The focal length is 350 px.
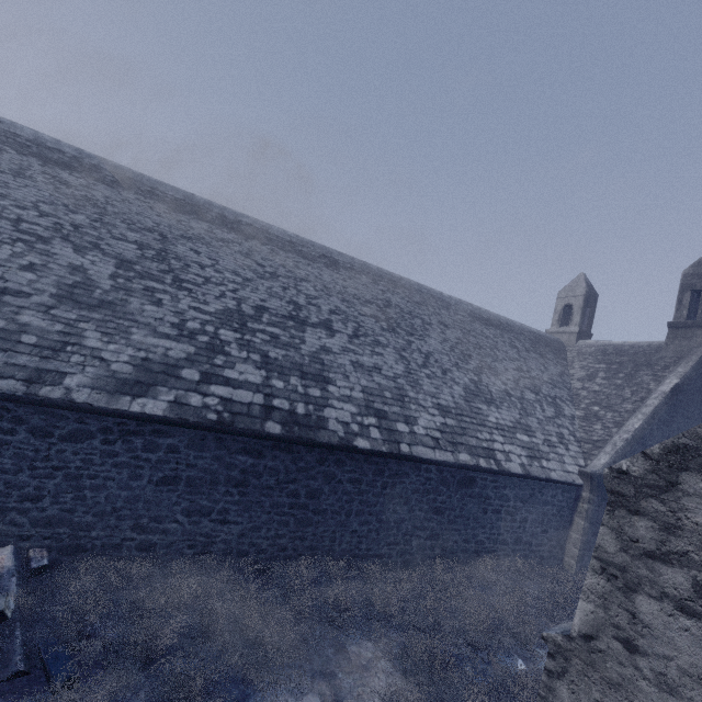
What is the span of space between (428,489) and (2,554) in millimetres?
7880

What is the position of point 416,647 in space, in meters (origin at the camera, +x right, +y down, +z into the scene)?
(1.05, 4.78, 5.65)

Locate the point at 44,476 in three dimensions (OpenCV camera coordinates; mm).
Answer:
(-4944, 2025, 5660)

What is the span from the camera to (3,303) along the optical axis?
6273 millimetres

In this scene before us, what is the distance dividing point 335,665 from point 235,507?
3062mm

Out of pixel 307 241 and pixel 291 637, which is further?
pixel 307 241

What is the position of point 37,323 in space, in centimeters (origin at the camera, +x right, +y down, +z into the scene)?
(-562, -50, 630)

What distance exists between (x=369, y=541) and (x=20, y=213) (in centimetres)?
1101

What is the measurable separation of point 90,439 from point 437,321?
460 inches

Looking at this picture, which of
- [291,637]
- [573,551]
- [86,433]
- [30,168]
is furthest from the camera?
[573,551]

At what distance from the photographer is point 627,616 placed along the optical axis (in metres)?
3.35

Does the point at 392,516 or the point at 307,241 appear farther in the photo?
the point at 307,241

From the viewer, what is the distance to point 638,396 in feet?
43.5

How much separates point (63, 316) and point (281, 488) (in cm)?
535

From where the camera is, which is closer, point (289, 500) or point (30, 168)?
point (289, 500)

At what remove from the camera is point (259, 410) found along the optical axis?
714cm

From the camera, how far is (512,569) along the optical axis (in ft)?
32.2

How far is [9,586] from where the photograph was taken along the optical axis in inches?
189

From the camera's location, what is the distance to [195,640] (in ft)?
16.7

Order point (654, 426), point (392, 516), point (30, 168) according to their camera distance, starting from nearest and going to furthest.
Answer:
point (392, 516) → point (30, 168) → point (654, 426)

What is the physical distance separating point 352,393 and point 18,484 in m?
6.30

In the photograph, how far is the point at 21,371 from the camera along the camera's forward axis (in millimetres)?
5578

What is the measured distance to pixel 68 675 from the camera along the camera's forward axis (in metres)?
4.14
